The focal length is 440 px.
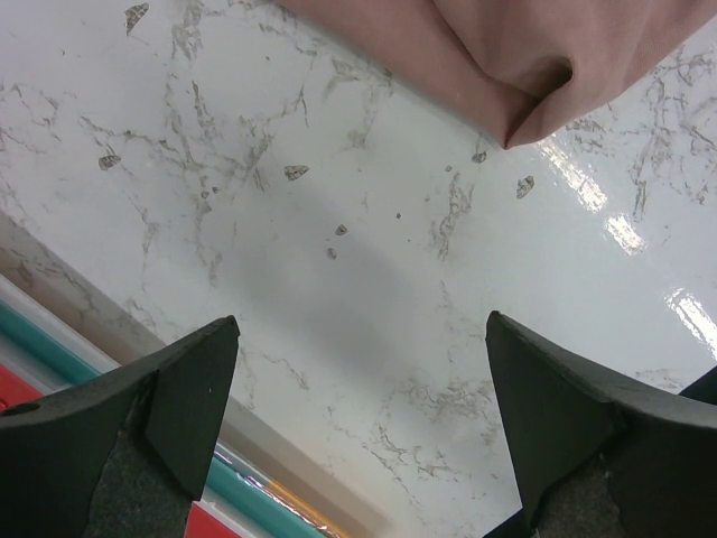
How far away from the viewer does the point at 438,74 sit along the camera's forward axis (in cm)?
18.0

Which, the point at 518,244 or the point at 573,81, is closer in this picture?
the point at 573,81

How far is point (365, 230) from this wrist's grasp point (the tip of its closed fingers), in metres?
0.068

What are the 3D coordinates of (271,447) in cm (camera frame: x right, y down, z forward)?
(-5.1, 9.6, 23.8)

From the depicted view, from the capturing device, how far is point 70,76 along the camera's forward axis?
0.622 feet

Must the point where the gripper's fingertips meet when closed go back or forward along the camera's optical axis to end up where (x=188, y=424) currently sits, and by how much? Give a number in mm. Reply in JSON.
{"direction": "back", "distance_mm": 41}

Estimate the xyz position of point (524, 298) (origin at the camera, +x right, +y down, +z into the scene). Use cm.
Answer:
(7.8, 1.4, 21.5)

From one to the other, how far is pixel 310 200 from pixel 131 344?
0.119 meters

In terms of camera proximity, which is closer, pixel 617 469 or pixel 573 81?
pixel 617 469

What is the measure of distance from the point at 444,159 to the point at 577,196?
2.54 inches

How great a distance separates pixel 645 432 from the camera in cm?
6.5

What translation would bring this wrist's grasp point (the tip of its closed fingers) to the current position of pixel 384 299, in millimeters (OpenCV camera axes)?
(11, -4, 66)

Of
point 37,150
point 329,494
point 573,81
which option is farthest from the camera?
point 329,494

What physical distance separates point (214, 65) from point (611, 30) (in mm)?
154

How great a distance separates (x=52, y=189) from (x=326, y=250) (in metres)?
0.131

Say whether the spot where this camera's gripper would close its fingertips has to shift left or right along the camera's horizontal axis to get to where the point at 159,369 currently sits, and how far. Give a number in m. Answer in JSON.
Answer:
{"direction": "left", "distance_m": 0.043}

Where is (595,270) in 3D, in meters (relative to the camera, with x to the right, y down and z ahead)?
(0.111, 0.000, 0.211)

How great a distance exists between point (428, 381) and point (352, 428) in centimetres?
4.9

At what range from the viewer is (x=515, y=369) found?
0.398 feet

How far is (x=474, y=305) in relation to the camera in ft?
0.708

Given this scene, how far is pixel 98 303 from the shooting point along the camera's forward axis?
21.7 centimetres

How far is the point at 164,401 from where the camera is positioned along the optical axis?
9.5 centimetres

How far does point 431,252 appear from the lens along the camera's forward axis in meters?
0.209

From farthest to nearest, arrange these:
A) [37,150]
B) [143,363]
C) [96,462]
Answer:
1. [37,150]
2. [143,363]
3. [96,462]

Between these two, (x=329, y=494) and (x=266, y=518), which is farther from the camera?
(x=329, y=494)

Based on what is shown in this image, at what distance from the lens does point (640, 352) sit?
8.73 inches

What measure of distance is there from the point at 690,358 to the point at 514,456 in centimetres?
16.0
